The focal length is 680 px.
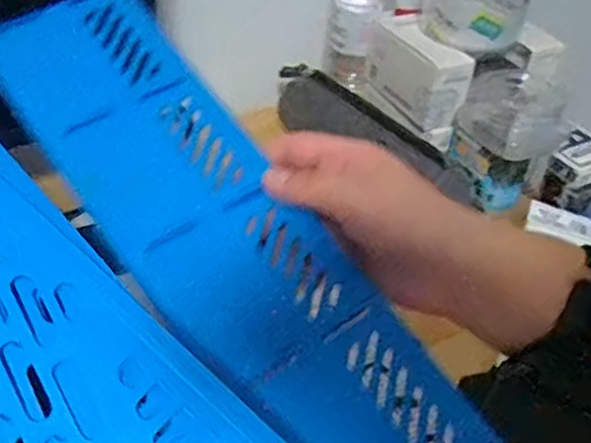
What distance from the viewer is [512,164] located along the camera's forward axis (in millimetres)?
584

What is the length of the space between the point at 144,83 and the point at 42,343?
188 millimetres

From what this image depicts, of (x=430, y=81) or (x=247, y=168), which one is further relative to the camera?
(x=430, y=81)

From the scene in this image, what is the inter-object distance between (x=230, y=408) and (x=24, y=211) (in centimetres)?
10.0

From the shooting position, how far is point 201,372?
0.230 m

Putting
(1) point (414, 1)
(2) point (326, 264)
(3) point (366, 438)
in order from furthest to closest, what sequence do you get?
(1) point (414, 1) > (2) point (326, 264) > (3) point (366, 438)

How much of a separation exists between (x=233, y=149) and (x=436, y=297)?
0.411 feet

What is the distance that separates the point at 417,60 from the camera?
61.3 centimetres

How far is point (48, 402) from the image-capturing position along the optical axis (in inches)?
8.30

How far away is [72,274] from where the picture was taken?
230 millimetres

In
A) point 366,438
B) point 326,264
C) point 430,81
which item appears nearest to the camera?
point 366,438

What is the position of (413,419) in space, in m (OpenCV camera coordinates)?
(0.051, 0.086, 0.299)

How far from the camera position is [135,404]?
21.9cm

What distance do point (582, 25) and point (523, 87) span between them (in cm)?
97.7

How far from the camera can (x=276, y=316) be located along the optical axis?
1.039ft

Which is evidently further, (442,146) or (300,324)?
(442,146)

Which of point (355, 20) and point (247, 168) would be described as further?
point (355, 20)

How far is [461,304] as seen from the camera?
327 millimetres

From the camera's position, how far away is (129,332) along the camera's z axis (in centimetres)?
22.8

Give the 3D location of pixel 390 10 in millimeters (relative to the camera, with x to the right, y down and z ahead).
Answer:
(90, -201, 673)

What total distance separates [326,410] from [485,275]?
0.094 m

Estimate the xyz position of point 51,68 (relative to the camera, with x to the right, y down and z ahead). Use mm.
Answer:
(-130, -82, 359)

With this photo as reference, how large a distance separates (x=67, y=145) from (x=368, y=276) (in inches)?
6.38
